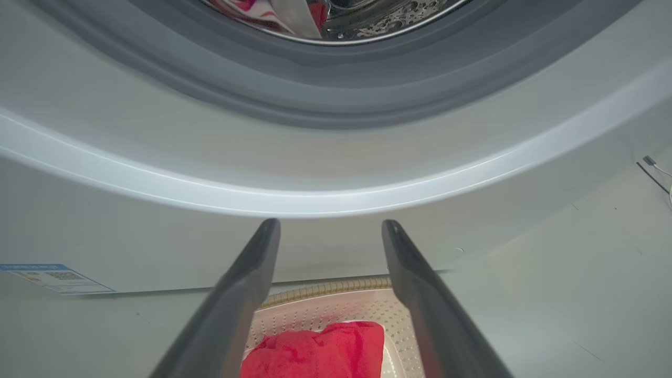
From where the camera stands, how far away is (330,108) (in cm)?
14.1

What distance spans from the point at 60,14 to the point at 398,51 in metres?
0.157

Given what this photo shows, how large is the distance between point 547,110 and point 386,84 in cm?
11.3

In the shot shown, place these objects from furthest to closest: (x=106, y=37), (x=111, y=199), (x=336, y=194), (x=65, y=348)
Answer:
(x=65, y=348) > (x=336, y=194) > (x=111, y=199) > (x=106, y=37)

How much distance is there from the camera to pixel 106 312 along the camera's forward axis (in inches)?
12.47

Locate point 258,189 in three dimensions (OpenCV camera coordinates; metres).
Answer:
(-0.057, 0.005, 0.189)

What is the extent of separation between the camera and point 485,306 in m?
0.425

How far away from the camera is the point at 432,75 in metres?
0.135

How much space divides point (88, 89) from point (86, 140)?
1.42 inches

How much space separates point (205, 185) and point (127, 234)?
0.072 metres

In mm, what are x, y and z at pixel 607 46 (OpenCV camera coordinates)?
(147, -74, 129)

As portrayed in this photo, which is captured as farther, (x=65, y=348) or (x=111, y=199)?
(x=65, y=348)

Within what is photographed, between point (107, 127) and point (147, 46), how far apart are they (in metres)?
0.048

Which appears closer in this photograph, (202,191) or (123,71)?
(123,71)

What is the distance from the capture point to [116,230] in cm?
17.6

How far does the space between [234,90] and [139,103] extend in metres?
0.045

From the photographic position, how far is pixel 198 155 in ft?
0.502

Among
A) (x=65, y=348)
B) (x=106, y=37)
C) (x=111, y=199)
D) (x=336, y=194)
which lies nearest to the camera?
(x=106, y=37)

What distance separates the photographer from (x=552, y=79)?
0.143 m

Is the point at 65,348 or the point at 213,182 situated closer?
the point at 213,182

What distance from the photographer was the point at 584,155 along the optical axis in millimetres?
180

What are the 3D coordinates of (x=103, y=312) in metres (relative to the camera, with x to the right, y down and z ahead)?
(-0.299, 0.167, 0.315)

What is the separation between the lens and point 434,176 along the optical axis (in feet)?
0.670
